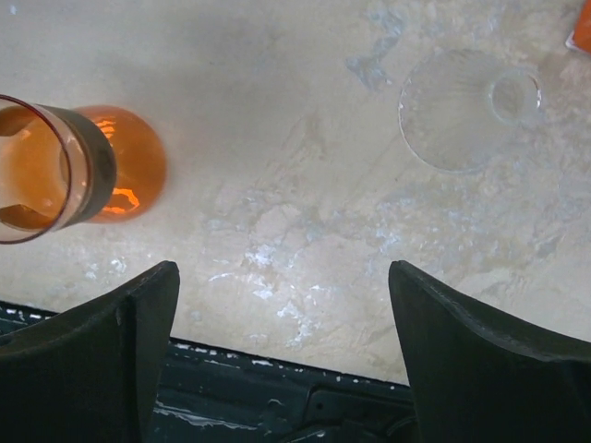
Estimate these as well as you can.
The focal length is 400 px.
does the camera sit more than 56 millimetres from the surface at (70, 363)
yes

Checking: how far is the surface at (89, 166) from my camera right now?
around 207 millimetres

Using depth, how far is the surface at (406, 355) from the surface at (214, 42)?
around 267 millimetres

